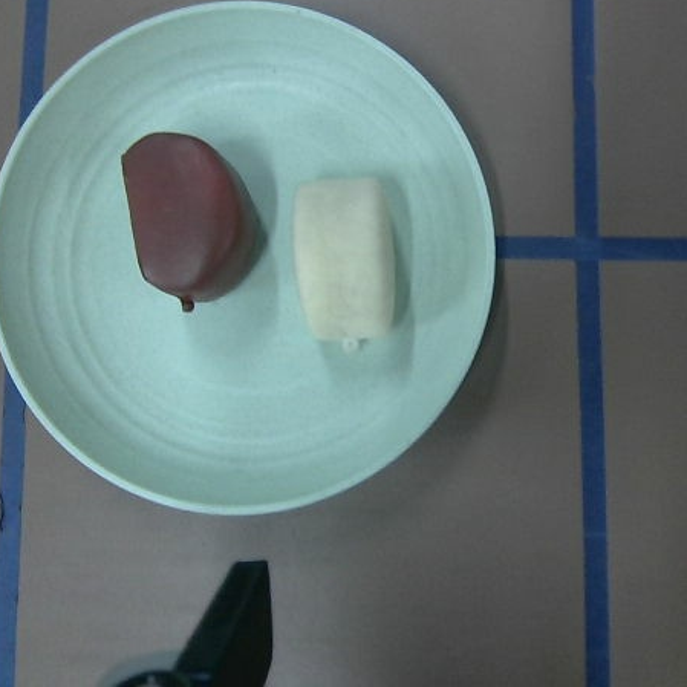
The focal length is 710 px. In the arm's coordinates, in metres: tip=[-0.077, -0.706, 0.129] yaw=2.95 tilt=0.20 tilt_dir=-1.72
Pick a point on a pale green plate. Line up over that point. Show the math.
Pale green plate: pixel (216, 410)
Spot straight below the gripper: (460, 491)
Error right in the image: about -0.100 m
Error up in the image: about 0.034 m
Image right, in the arm's axes = (cos(yaw), sin(yaw)) = (cos(2.95), sin(2.95)) = (-0.982, 0.190)
Image up, in the arm's axes = (-sin(yaw), cos(yaw)) = (-0.190, -0.982)
Move = error right * image right + error up * image up = -0.100 * (-0.982, 0.190) + 0.034 * (-0.190, -0.982) = (0.092, -0.052) m
New position = tip + move = (-0.077, -0.706) + (0.092, -0.052) = (0.015, -0.758) m
Distance to move = sqrt(0.092^2 + (-0.052)^2) = 0.106 m
Lined up before moving (within 0.02 m)? 0.106 >= 0.02, so no
